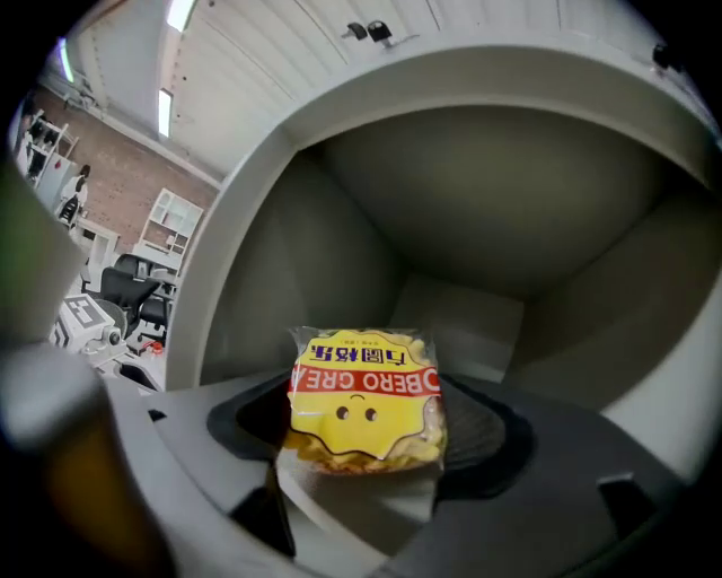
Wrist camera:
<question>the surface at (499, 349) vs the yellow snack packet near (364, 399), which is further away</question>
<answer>surface at (499, 349)</answer>
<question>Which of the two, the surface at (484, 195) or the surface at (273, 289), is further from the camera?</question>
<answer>surface at (273, 289)</answer>
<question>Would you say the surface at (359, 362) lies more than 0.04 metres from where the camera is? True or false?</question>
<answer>True</answer>
